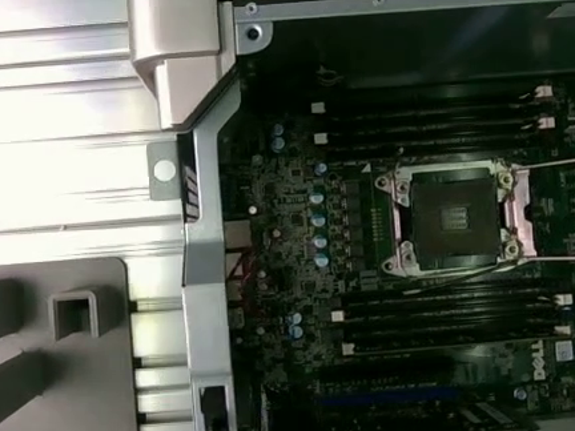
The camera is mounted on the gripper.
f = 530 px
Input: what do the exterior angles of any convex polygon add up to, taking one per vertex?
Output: They always add up to 360 degrees.
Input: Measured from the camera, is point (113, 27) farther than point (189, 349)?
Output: yes
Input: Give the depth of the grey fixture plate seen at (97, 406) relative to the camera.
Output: I'd say 0.354m.
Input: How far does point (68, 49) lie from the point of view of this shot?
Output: It's 0.367m away.
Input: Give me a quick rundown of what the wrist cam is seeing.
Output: An open computer chassis with a dark motherboard fills the right side, with a square processor socket area and long memory slots above and below it. A silver metal frame edge runs down the middle. On the left is a bright ribbed surface with a dark grey plate carrying raised blocks in the lower corner.
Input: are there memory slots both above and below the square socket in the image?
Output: Yes, both sides
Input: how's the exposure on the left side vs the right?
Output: Left is bright, right is dark
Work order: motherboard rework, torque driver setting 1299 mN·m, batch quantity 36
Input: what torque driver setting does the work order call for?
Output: The torque driver setting is 1299 mN·m.
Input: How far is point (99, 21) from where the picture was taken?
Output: 0.369m from the camera.
